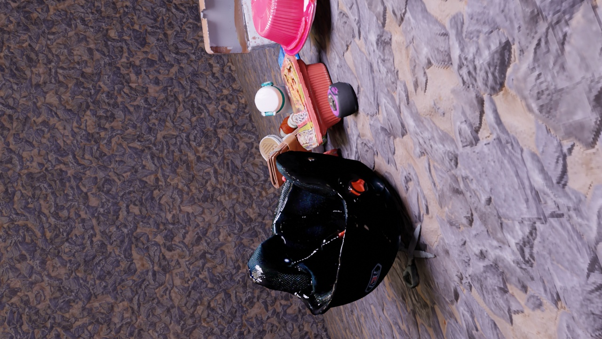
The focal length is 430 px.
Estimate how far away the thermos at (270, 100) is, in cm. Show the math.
Opposite edges: (254, 99), (289, 99)
True size across the line of sight: about 8.1 cm
Size in pixels = 289 - 254 = 35 px
Depth = focal length * true size / size in pixels = 430 * 8.1 / 35 = 99.5 cm
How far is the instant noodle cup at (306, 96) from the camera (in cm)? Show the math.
Opposite edges: (288, 54), (311, 149)
True size across the line of sight: about 19.5 cm
Size in pixels = sqrt((311 - 288)^2 + (149 - 54)^2) = 98 px
Depth = focal length * true size / size in pixels = 430 * 19.5 / 98 = 85.6 cm
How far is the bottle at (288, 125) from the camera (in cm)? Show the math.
Opposite edges: (279, 131), (296, 121)
True size across the line of sight: about 5.6 cm
Size in pixels = sqrt((296 - 279)^2 + (131 - 121)^2) = 20 px
Depth = focal length * true size / size in pixels = 430 * 5.6 / 20 = 120.4 cm
